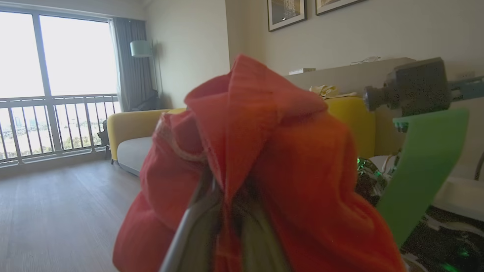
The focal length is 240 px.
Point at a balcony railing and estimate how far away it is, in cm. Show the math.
Position in the image: (14, 129)
Opposite edges: (31, 97), (35, 157)
Size in the image = √((35 − 31)² + (157 − 97)²) = 60 px
Actual size ≈ 76.3 cm
Depth = focal length × actual size ÷ size in the image = 240 × 76.3 ÷ 60 = 305.2 cm
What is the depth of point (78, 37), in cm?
330.7
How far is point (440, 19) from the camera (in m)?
1.379
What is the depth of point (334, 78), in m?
1.630
